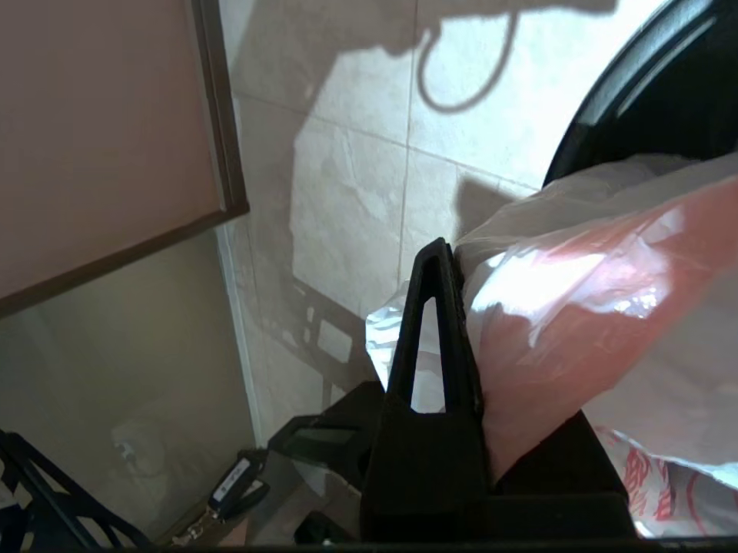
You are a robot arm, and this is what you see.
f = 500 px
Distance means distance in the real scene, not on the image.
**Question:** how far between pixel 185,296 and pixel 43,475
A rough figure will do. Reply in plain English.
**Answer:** I'd say 40 centimeters.

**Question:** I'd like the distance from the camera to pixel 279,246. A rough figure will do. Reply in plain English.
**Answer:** The depth is 82 centimeters.

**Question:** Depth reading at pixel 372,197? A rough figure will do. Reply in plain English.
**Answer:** Approximately 64 centimeters.

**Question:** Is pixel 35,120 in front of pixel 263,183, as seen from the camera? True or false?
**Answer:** true

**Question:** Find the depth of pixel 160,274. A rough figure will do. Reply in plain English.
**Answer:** It's about 81 centimeters away.

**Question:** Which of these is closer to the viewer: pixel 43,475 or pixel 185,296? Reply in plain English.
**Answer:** Pixel 43,475 is closest.

